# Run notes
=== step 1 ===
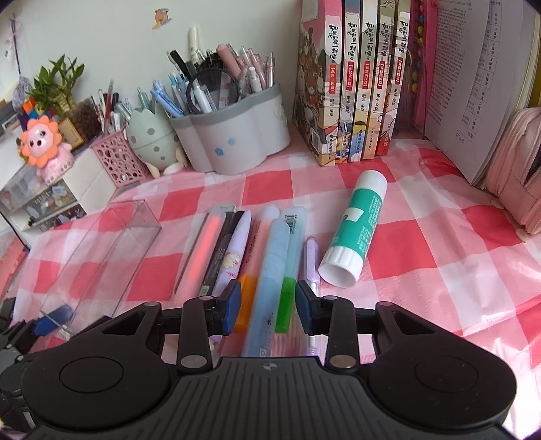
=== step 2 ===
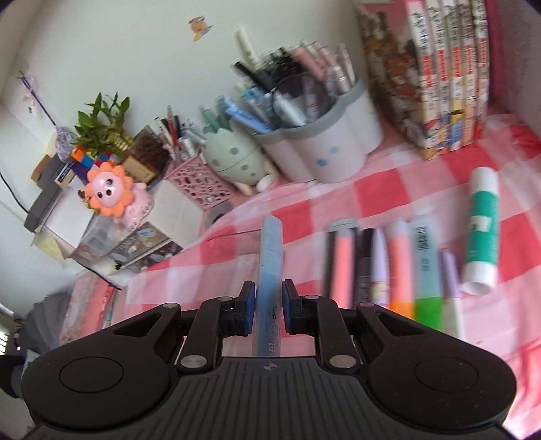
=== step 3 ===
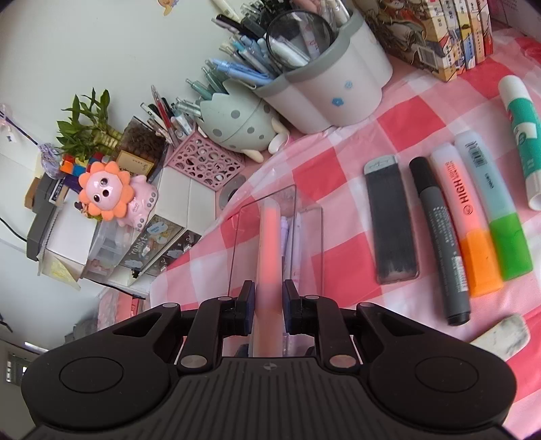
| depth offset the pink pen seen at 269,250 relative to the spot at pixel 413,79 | -4.2 centimeters |
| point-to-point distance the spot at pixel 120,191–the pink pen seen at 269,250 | 21.1 centimeters |
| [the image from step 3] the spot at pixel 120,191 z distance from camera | 25.9 centimeters |
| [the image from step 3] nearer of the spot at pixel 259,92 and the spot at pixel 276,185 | The spot at pixel 259,92 |
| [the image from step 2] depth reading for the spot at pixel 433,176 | 21.6 centimeters |
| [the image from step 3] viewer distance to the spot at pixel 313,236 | 22.6 centimeters |
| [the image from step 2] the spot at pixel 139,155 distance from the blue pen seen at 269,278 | 30.9 centimeters |
